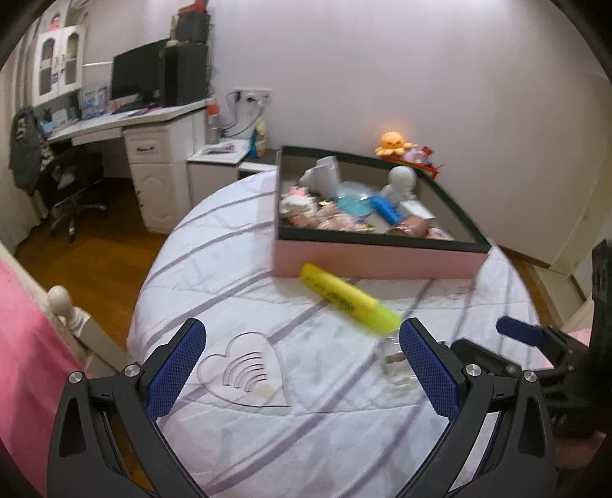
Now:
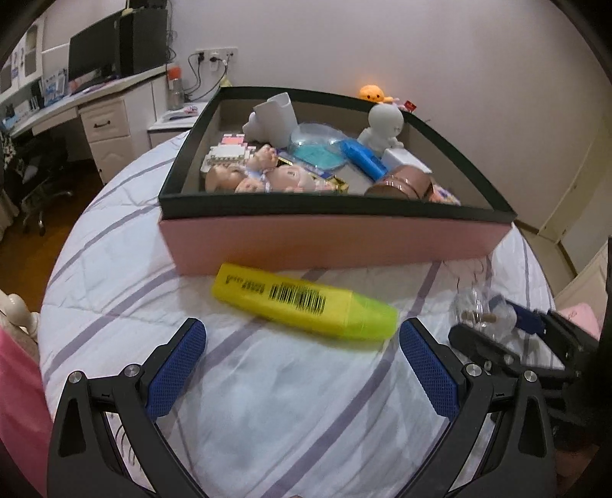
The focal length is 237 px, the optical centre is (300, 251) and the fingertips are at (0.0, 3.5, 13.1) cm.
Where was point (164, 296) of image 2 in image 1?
[265, 286]
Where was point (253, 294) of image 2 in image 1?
[320, 289]
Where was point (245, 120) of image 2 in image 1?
[300, 174]
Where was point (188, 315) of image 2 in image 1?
[282, 298]
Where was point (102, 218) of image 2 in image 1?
[200, 234]
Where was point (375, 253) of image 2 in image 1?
[390, 269]
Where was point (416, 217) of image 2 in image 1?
[420, 248]
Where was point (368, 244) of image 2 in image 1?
[386, 263]
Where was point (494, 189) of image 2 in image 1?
[477, 229]
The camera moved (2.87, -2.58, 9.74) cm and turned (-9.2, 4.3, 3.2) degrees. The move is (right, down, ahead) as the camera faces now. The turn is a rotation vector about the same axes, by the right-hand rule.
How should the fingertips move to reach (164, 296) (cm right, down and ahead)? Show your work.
Same point in image 1: (265, 286)
Lens distortion: too large to triangulate
Depth by eye: about 11.6 cm
Right of the camera: about -7.7 cm
Down from the camera: about 2.5 cm
From the fingertips = (right, down, depth) - fingertips = (-7.7, 2.5, 11.6) - (0.0, 3.5, 13.1) = (-7.7, -1.0, -1.5) cm
Would the fingertips close on that exact spot? no
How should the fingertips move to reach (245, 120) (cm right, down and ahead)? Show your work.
Same point in image 1: (300, 174)
Lens distortion: too large to triangulate
Depth by eye: about 26.1 cm
Right of the camera: about -6.9 cm
Down from the camera: about -16.6 cm
From the fingertips = (right, down, depth) - fingertips = (-6.9, -16.6, 26.1) - (0.0, 3.5, 13.1) = (-6.9, -20.1, 13.0) cm
Would the fingertips close on that exact spot? no
